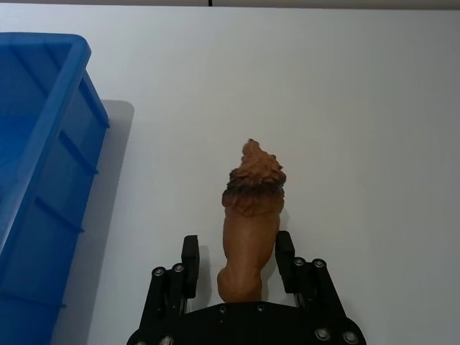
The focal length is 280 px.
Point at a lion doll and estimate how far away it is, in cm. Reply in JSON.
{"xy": [250, 229], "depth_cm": 14.3}
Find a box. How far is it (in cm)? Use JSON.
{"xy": [44, 180], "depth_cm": 15.3}
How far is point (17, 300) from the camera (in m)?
0.132
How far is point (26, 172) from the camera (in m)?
0.139
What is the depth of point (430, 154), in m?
0.231
